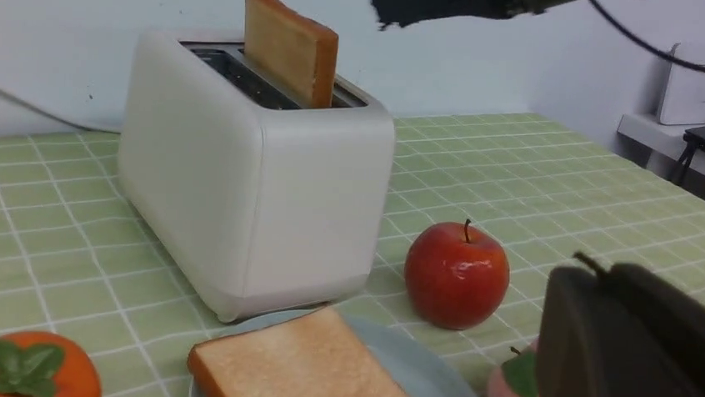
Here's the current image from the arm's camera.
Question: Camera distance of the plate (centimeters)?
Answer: 51.0 cm

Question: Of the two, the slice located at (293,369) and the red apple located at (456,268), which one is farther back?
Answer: the red apple

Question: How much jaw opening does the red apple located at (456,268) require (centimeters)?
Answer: 7.8 cm

